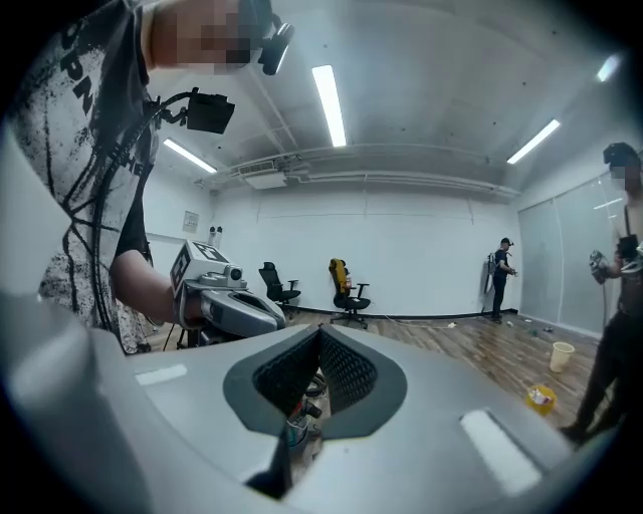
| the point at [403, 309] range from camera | 2.76 m |
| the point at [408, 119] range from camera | 2.09 m |
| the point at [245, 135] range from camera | 2.43 m |
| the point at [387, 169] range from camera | 2.94 m |
